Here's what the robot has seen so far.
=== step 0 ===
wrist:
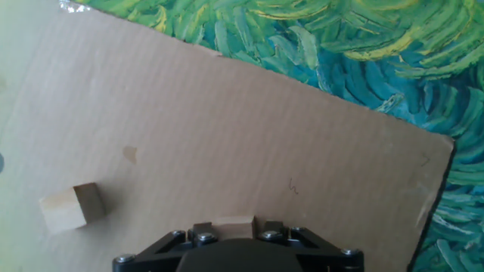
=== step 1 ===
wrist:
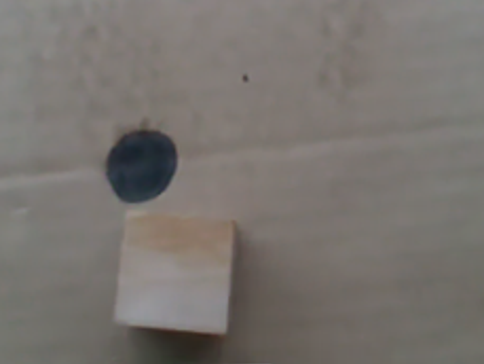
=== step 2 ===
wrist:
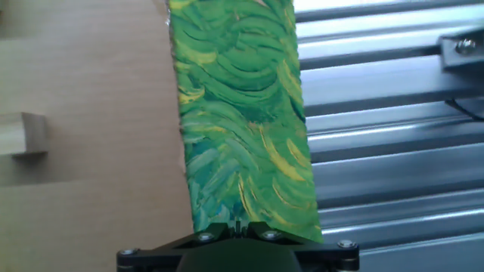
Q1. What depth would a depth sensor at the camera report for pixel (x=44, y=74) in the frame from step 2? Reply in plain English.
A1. 271 millimeters.

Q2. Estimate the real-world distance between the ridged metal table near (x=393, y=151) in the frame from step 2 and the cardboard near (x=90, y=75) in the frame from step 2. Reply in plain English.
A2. About 257 millimeters apart.

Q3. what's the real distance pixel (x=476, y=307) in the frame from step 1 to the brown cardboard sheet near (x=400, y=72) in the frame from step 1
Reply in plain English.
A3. ~74 millimeters

